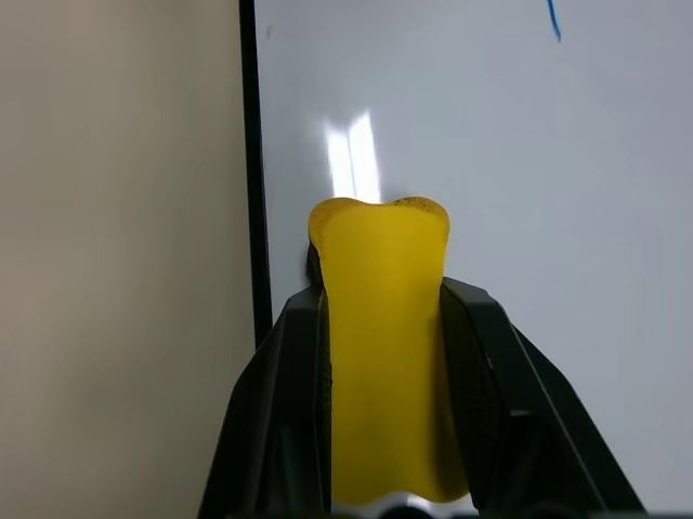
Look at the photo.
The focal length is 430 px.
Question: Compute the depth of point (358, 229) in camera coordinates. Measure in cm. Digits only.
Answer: 9.9

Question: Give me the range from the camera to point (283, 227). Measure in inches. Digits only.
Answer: 4.6

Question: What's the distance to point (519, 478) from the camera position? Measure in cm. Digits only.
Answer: 6.4

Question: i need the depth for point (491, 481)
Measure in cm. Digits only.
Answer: 6.8

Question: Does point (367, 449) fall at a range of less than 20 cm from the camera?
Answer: yes

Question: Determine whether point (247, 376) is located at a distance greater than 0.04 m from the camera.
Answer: yes

